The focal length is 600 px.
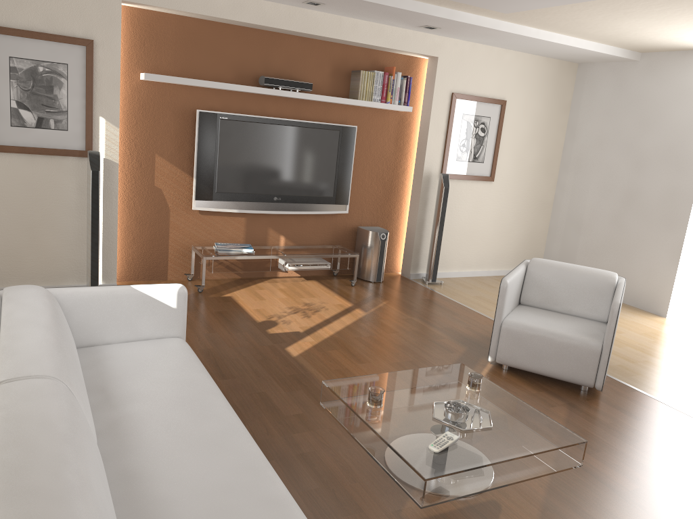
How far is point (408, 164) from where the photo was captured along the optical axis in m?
6.45

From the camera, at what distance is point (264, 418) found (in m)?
3.21

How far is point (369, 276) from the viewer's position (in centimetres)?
620

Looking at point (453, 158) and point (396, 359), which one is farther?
point (453, 158)

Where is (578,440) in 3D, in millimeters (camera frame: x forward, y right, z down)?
(2701, 1043, 815)

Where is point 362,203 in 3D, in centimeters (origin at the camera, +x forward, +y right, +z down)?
(630, 17, -59)

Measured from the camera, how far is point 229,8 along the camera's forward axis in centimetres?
495

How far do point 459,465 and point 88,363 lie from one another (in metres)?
1.74

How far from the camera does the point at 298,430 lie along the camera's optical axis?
313 centimetres

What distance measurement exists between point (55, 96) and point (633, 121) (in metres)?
5.51

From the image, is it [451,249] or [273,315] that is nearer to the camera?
[273,315]

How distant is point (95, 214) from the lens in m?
4.64

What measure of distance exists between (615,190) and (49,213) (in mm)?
5558

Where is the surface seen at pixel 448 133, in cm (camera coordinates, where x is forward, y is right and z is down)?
(626, 106, -132)

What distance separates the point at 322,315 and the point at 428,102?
2619mm

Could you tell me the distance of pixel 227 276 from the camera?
19.0 ft

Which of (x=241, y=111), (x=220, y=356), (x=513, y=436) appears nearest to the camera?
(x=513, y=436)

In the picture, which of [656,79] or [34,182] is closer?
[34,182]

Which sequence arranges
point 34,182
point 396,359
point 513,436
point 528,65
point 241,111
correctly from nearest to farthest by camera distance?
1. point 513,436
2. point 396,359
3. point 34,182
4. point 241,111
5. point 528,65

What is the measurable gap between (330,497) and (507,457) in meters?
0.77

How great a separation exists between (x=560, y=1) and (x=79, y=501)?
4.04 meters

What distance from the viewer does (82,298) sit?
2.93 metres

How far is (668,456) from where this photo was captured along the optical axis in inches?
128
